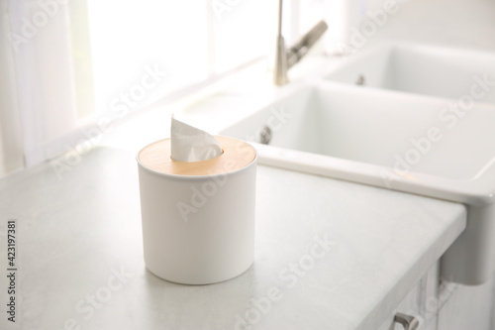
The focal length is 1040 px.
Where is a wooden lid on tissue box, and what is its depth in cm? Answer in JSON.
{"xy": [204, 167], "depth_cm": 115.3}
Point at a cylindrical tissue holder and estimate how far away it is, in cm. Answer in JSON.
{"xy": [198, 212], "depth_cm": 113.5}
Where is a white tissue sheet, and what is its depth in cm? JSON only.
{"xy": [192, 143], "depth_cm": 117.1}
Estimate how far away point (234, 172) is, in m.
1.142
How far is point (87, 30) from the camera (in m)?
1.534
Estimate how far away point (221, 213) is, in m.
1.148
